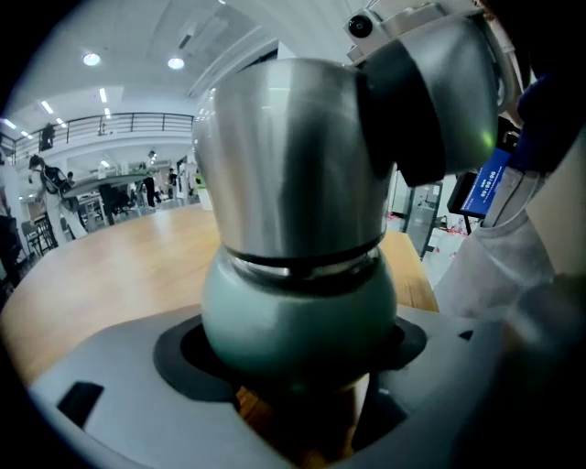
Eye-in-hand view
Prompt: Give me the range from the camera to the cup @ column 298, row 301. No need to be exact.
Response: Around 7 cm

Prompt: the camera and the spot at column 252, row 194 less than 4 cm apart?
Response: Nope

Prompt: Along the viewing direction, how far away is the spot at column 308, row 256? No need to be exact.
Response: Around 7 cm

Prompt: What's the depth to the spot at column 353, row 186? No need to be exact.
Response: Around 6 cm

Prompt: How far is the spot at column 281, row 221 from where the picture was taken? No need to be exact.
Response: Around 7 cm

Prompt: What is the depth value of the spot at column 227, row 283? No need to be exact.
Response: Around 8 cm

